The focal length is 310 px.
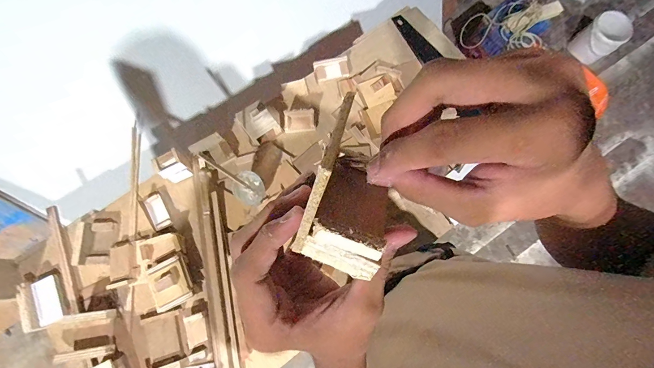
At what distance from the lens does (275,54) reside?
48.31 inches

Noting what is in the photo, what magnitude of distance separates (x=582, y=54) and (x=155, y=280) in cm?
219.7

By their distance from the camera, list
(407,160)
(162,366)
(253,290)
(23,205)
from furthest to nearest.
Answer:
(23,205), (162,366), (253,290), (407,160)

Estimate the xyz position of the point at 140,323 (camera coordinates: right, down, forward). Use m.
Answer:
(-0.398, 0.298, 0.668)

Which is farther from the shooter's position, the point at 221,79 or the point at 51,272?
the point at 221,79

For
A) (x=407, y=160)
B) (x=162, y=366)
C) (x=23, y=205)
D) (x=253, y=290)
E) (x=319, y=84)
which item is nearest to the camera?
(x=407, y=160)

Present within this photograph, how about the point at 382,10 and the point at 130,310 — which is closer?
the point at 130,310

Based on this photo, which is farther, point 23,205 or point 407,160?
point 23,205

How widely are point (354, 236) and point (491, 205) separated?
75 millimetres

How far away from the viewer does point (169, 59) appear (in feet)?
3.531

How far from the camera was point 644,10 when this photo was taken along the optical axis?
1.901m

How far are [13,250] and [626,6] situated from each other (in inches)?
129.76

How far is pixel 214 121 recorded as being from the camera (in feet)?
4.136

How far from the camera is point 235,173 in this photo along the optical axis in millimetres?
765

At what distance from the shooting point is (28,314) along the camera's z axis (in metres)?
0.629

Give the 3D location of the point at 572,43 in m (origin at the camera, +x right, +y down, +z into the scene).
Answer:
(1.383, -0.795, 1.763)

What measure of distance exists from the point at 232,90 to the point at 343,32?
19.91 inches

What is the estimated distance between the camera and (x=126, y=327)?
25.99 inches

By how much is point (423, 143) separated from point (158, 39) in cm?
115.7

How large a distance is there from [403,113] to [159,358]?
73.0 centimetres

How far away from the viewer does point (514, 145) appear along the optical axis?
0.431 ft

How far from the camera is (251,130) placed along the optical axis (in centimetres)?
72.4

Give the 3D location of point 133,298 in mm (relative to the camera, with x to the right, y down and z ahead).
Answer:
(-421, 249, 681)
